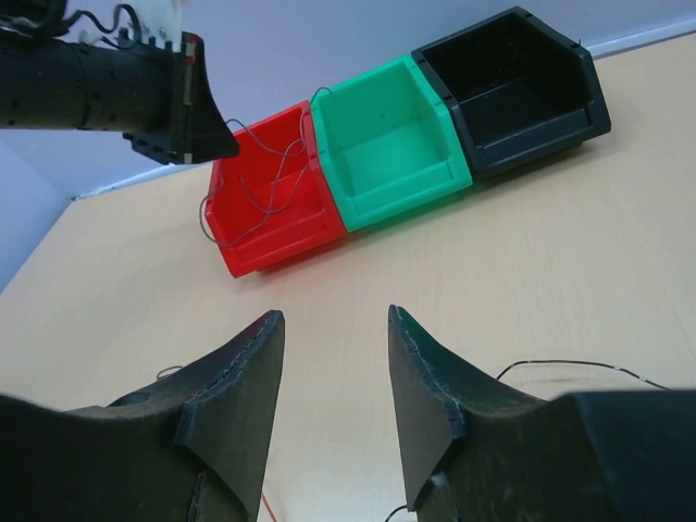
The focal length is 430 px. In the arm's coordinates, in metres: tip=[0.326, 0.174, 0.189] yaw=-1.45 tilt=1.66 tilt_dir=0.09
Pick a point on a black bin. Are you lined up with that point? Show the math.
Black bin: pixel (518, 86)
Where the gripper would land if lowered vertically: (451, 480)
Offset right in the image: about 0.152 m
Offset up in the image: about 0.397 m
Image right, in the arm's axes = (cos(yaw), sin(yaw)) = (cos(-1.45), sin(-1.45)) = (0.121, -0.993)
Image up, in the arm's axes = (-sin(yaw), cos(yaw)) = (0.993, 0.121)
Move = offset right * image right + offset up * image up = 0.152 * (0.121, -0.993) + 0.397 * (0.993, 0.121) = (0.413, -0.103) m
Target = tip + move = (0.326, 0.174) + (0.413, -0.103) = (0.739, 0.071) m
Length of the move = sqrt(0.413^2 + (-0.103)^2) = 0.426 m
Lined up (within 0.02 m)? 0.426 >= 0.02, so no
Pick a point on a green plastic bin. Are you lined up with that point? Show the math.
Green plastic bin: pixel (389, 149)
Where the gripper would land if lowered vertically: (451, 480)
Offset right in the image: about -0.005 m
Offset up in the image: about 0.356 m
Image right, in the arm's axes = (cos(yaw), sin(yaw)) = (cos(-1.45), sin(-1.45)) = (0.121, -0.993)
Image up, in the arm's axes = (-sin(yaw), cos(yaw)) = (0.993, 0.121)
Move = offset right * image right + offset up * image up = -0.005 * (0.121, -0.993) + 0.356 * (0.993, 0.121) = (0.353, 0.048) m
Target = tip + move = (0.326, 0.174) + (0.353, 0.048) = (0.679, 0.222) m
Length of the move = sqrt(0.353^2 + 0.048^2) = 0.356 m
Lined up (within 0.02 m)? 0.356 >= 0.02, so no
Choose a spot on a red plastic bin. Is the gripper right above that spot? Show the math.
Red plastic bin: pixel (308, 222)
Where the gripper would land if lowered vertically: (451, 480)
Offset right in the image: about -0.083 m
Offset up in the image: about 0.221 m
Image right, in the arm's axes = (cos(yaw), sin(yaw)) = (cos(-1.45), sin(-1.45)) = (0.121, -0.993)
Image up, in the arm's axes = (-sin(yaw), cos(yaw)) = (0.993, 0.121)
Move = offset right * image right + offset up * image up = -0.083 * (0.121, -0.993) + 0.221 * (0.993, 0.121) = (0.209, 0.109) m
Target = tip + move = (0.326, 0.174) + (0.209, 0.109) = (0.535, 0.283) m
Length of the move = sqrt(0.209^2 + 0.109^2) = 0.236 m
Lined up (within 0.02 m)? 0.236 >= 0.02, so no
